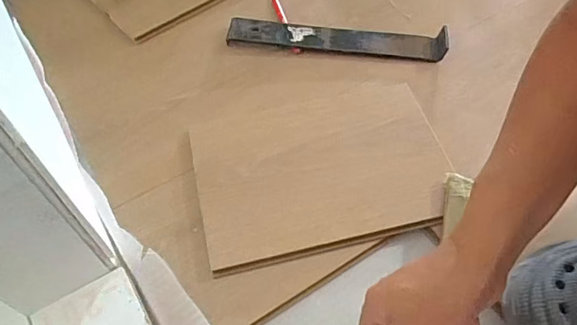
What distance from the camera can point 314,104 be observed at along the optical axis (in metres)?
0.62

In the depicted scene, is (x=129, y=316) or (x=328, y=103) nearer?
(x=129, y=316)

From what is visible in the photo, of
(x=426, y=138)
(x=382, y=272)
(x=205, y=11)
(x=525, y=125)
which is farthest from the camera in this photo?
(x=205, y=11)

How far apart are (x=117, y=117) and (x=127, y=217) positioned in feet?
0.53

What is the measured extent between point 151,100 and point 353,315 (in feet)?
1.28

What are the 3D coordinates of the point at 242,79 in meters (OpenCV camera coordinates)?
(-0.066, -0.119, 0.656)

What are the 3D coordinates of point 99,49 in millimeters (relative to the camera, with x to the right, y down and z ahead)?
(-283, -169, 686)

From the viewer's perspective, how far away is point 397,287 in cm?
35.1

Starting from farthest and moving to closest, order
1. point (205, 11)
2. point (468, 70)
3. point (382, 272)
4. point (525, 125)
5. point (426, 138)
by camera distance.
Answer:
point (205, 11) > point (468, 70) > point (426, 138) > point (382, 272) > point (525, 125)

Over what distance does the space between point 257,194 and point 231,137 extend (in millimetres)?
94

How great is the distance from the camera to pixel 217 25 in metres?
0.71

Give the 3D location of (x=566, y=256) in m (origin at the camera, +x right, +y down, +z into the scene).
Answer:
(0.272, 0.092, 0.449)

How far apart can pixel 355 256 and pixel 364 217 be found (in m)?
0.04

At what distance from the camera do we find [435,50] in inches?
26.42

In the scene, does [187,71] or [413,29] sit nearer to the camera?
[187,71]

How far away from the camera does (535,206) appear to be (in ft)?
1.11

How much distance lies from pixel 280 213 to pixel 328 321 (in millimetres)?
128

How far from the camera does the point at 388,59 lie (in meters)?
0.67

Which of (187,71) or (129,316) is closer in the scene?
(129,316)

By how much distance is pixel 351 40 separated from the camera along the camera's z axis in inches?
26.74

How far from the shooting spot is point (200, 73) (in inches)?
26.21

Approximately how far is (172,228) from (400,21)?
1.590 ft

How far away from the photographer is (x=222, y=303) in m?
0.48
